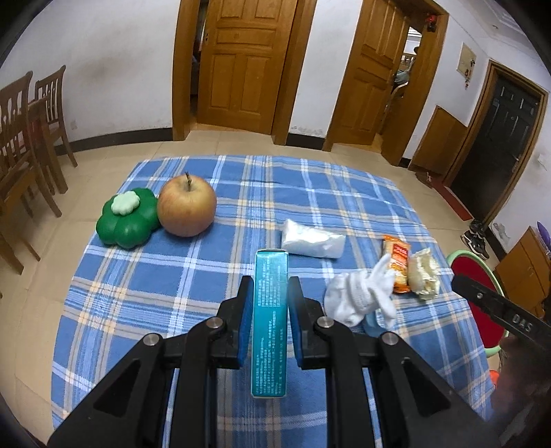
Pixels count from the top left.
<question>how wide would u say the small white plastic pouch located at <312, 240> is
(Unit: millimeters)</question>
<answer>Approximately 32 millimeters.</answer>
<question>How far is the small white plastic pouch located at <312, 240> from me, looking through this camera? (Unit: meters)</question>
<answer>Approximately 0.227 meters.</answer>
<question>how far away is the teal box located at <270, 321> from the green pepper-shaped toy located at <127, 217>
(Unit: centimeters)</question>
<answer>Approximately 19.8 centimeters.</answer>
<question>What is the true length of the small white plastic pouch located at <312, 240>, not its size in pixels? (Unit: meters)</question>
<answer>Approximately 0.073 meters.</answer>
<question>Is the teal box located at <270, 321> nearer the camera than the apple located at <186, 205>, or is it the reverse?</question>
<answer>The teal box.</answer>
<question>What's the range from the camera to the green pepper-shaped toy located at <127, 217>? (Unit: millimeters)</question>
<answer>Approximately 199 millimeters.</answer>
